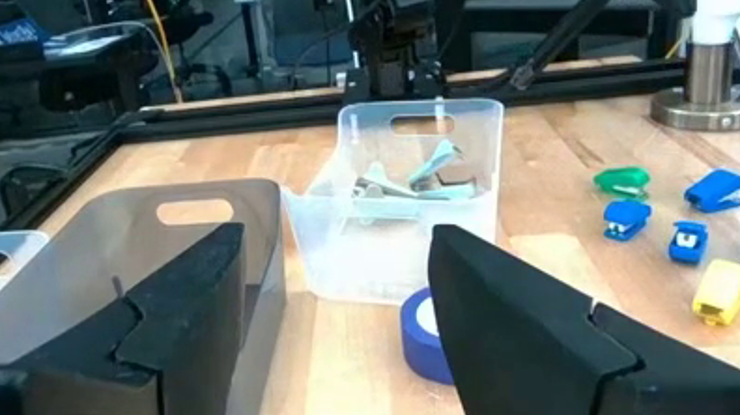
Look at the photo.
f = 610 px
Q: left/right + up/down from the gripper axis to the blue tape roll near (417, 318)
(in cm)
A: right by 7 cm, then down by 17 cm
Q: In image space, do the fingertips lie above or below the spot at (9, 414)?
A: above
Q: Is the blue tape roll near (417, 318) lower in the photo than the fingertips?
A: yes
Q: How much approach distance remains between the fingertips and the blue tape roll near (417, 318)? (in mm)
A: roughly 213 mm
